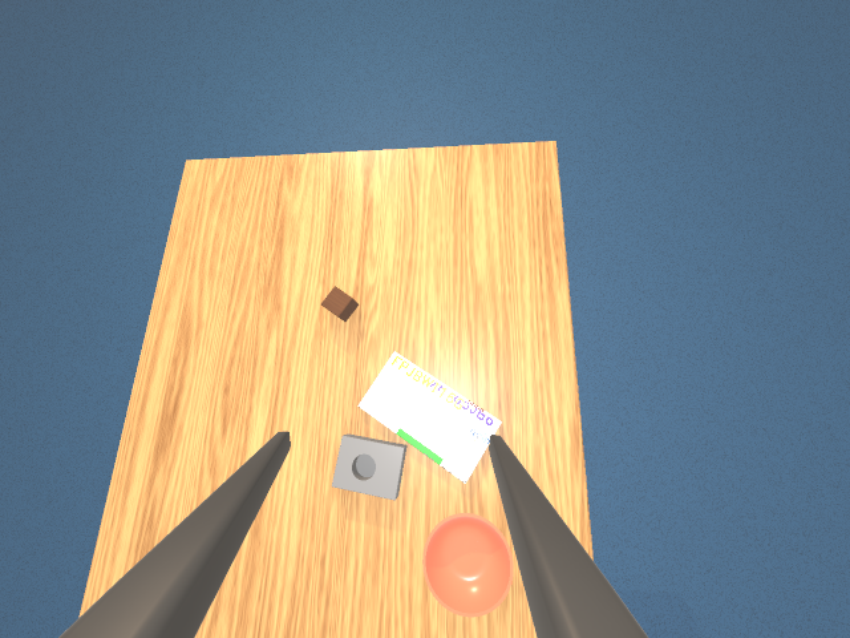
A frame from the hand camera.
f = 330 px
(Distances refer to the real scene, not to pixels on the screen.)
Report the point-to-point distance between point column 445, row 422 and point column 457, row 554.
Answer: ~0.130 metres
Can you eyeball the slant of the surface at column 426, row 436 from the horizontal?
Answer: ~0°
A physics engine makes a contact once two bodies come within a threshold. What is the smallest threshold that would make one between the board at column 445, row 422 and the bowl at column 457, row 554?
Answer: ~0.027 metres
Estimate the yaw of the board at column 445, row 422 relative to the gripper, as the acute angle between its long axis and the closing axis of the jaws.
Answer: ~32°
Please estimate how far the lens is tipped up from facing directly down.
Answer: ~15°
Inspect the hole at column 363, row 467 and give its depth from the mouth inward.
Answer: ~0.015 metres
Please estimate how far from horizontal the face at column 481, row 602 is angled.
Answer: ~61°
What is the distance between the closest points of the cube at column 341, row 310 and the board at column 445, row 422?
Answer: ~0.075 metres
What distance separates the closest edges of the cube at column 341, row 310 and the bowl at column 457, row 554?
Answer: ~0.240 metres
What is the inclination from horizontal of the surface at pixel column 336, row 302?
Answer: ~1°
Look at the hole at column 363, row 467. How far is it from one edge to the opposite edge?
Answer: ~0.026 metres
